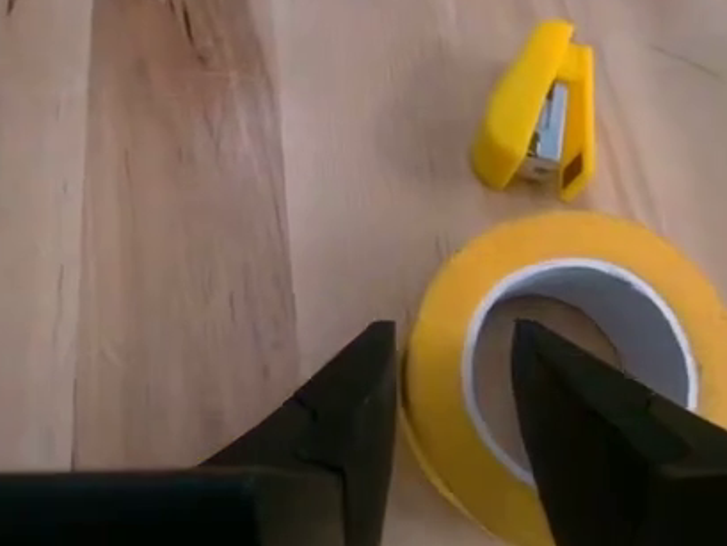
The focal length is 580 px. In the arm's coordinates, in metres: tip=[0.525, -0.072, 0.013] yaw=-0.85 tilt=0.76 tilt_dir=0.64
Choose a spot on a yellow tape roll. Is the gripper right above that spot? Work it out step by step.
Yellow tape roll: at (438, 354)
Spot straight below the gripper: (463, 341)
Error right in the picture ~ -0.005 m
Error up in the picture ~ -0.005 m
Picture right, in the arm's axes = (cos(yaw), sin(yaw)) = (cos(-0.85), sin(-0.85)) = (0.660, -0.751)
Picture up, in the arm's axes = (-sin(yaw), cos(yaw)) = (0.751, 0.660)
Move = error right * picture right + error up * picture up = -0.005 * (0.660, -0.751) + (-0.005) * (0.751, 0.660) = (-0.007, 0.000) m
Target = tip + move = (0.525, -0.072) + (-0.007, 0.000) = (0.518, -0.072) m
Length of the move = sqrt((-0.007)**2 + 0.000**2) = 0.007 m
Lined up (within 0.02 m)? 0.007 < 0.02, so yes
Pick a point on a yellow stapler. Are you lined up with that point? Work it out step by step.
Yellow stapler: at (543, 107)
Spot straight below the gripper: (463, 341)
Error right in the picture ~ 0.021 m
Error up in the picture ~ 0.054 m
Picture right, in the arm's axes = (cos(yaw), sin(yaw)) = (cos(-0.85), sin(-0.85)) = (0.660, -0.751)
Picture up, in the arm's axes = (-sin(yaw), cos(yaw)) = (0.751, 0.660)
Move = error right * picture right + error up * picture up = 0.021 * (0.660, -0.751) + 0.054 * (0.751, 0.660) = (0.054, 0.020) m
Target = tip + move = (0.525, -0.072) + (0.054, 0.020) = (0.579, -0.052) m
Length of the move = sqrt(0.054**2 + 0.020**2) = 0.058 m
Lined up (within 0.02 m)? 0.058 >= 0.02, so no
